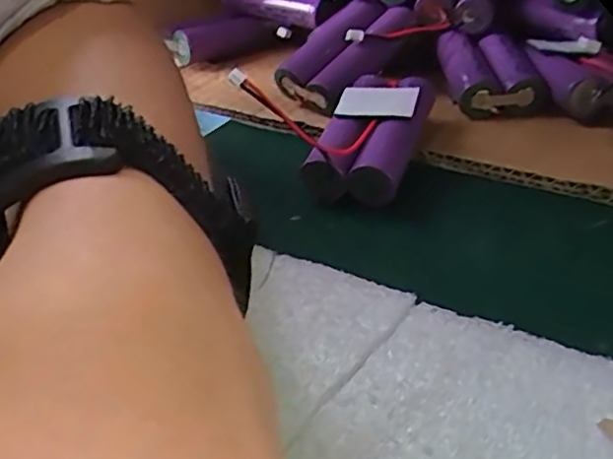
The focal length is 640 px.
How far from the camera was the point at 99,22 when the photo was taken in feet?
0.67

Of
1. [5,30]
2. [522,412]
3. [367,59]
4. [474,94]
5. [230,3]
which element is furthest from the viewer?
[230,3]

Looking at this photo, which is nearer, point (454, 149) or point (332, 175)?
point (332, 175)

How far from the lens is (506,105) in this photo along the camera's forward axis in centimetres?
27.5

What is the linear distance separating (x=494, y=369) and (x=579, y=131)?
152 mm

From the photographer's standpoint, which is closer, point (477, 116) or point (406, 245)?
point (406, 245)

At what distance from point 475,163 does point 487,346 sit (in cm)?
10.6

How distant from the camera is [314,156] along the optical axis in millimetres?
229

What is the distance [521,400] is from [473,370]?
0.044ft

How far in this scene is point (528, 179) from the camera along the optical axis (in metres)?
0.24

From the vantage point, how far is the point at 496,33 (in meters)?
0.30

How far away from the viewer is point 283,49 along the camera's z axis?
1.168ft

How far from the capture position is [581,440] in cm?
13.3

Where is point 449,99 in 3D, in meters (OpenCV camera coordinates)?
(0.065, -0.059, 0.292)

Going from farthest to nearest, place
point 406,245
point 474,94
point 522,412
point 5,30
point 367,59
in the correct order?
point 367,59
point 474,94
point 406,245
point 5,30
point 522,412

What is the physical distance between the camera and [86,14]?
0.21 metres

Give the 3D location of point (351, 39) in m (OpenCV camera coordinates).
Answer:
(0.020, -0.085, 0.286)

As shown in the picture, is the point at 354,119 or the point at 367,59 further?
the point at 367,59

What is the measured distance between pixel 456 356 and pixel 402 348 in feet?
0.04

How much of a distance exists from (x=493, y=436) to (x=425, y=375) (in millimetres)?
21

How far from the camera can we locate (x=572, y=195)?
0.780 ft

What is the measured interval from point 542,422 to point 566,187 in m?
0.12

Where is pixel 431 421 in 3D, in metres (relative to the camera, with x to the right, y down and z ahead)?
(0.027, 0.042, 0.139)
